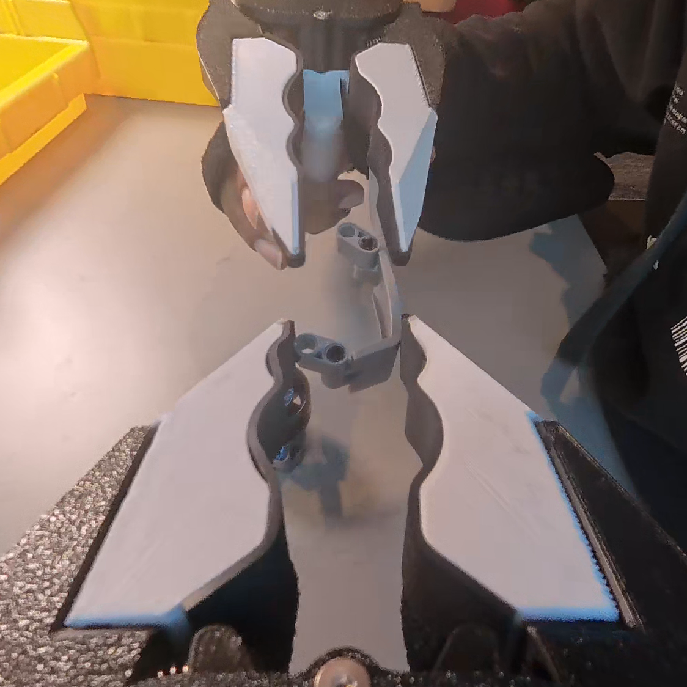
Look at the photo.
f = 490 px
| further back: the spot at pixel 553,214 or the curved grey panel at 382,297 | The spot at pixel 553,214 |
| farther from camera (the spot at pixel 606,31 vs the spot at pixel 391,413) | The spot at pixel 606,31 |
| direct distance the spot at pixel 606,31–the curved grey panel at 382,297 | 29.7 cm |
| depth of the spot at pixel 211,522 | 7.4 cm |
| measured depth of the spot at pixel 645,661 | 5.5 cm |
